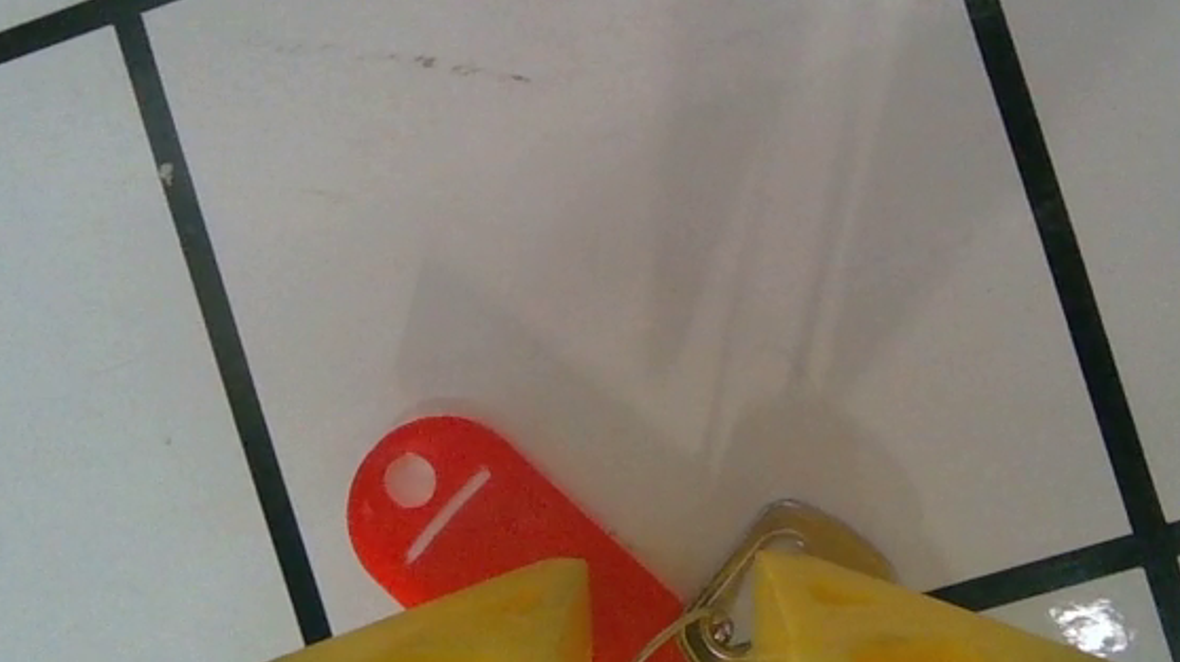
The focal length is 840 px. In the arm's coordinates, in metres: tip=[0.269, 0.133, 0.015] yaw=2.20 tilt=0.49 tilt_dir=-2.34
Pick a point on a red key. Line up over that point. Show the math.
Red key: pixel (453, 512)
Where the gripper would land: (674, 584)
Error right in the picture ≈ -0.026 m
Error up in the picture ≈ 0.009 m
Picture right, in the arm's axes = (cos(yaw), sin(yaw)) = (cos(2.20), sin(2.20)) = (-0.589, 0.808)
Picture up, in the arm's axes = (-sin(yaw), cos(yaw)) = (-0.808, -0.589)
Move = error right * picture right + error up * picture up = -0.026 * (-0.589, 0.808) + 0.009 * (-0.808, -0.589) = (0.008, -0.026) m
New position = tip + move = (0.269, 0.133) + (0.008, -0.026) = (0.277, 0.107) m
Length of the move = sqrt(0.008^2 + (-0.026)^2) = 0.027 m
Lined up already (within 0.02 m)? 0.027 >= 0.02, so no
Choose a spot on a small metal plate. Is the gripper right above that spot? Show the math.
Small metal plate: pixel (796, 525)
Where the gripper would land: (674, 584)
Error right in the picture ≈ 0.014 m
Error up in the picture ≈ 0.007 m
Picture right, in the arm's axes = (cos(yaw), sin(yaw)) = (cos(2.20), sin(2.20)) = (-0.589, 0.808)
Picture up, in the arm's axes = (-sin(yaw), cos(yaw)) = (-0.808, -0.589)
Move = error right * picture right + error up * picture up = 0.014 * (-0.589, 0.808) + 0.007 * (-0.808, -0.589) = (-0.014, 0.007) m
New position = tip + move = (0.269, 0.133) + (-0.014, 0.007) = (0.255, 0.140) m
Length of the move = sqrt((-0.014)^2 + 0.007^2) = 0.016 m
Lined up (within 0.02 m)? 0.016 < 0.02, so yes
